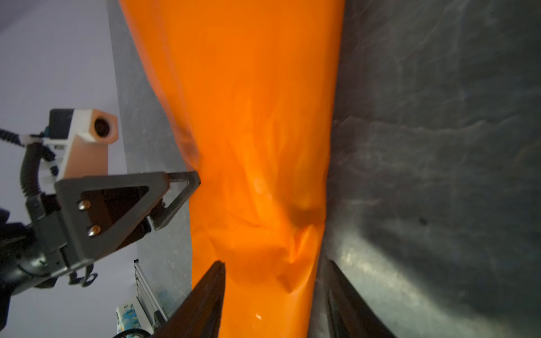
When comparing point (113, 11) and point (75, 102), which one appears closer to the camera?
point (113, 11)

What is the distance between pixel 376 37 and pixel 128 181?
20.2cm

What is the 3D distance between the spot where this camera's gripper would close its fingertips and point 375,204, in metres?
0.063

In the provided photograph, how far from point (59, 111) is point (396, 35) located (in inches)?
11.40

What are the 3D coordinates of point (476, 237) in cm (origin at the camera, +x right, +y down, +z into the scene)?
(8.2, 2.9, 7.6)

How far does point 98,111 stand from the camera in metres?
0.200

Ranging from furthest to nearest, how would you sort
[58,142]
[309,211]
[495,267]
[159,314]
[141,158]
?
[159,314] > [141,158] > [58,142] > [309,211] > [495,267]

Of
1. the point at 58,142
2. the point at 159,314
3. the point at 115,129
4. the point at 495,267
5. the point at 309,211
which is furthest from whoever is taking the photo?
the point at 159,314

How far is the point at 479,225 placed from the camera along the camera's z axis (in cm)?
7.5

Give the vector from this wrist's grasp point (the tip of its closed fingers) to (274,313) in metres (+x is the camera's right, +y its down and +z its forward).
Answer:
(0.001, 0.050, 0.041)

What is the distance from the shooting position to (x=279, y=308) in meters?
0.132

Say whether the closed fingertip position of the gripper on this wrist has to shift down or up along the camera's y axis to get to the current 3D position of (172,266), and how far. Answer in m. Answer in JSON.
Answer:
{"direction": "down", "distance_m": 0.131}

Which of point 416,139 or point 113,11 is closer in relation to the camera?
point 416,139

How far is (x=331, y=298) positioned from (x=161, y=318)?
55.0 centimetres

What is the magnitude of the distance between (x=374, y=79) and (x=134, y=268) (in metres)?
0.823

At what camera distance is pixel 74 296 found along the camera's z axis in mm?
535

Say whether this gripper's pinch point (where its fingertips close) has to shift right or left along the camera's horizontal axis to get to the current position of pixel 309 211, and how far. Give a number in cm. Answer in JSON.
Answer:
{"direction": "right", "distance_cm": 2.3}

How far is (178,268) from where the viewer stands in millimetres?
332

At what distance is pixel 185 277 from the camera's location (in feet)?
1.016

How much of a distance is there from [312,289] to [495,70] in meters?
0.132

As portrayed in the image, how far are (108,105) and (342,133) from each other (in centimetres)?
64.0

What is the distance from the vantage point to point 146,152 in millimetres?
380

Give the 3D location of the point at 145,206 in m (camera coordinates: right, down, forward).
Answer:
(-0.110, 0.035, 0.163)

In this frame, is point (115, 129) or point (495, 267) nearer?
point (495, 267)

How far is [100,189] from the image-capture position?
0.167m

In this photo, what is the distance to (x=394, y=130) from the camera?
0.091 m

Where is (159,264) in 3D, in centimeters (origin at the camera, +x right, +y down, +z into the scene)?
(-24.8, 20.7, 41.3)
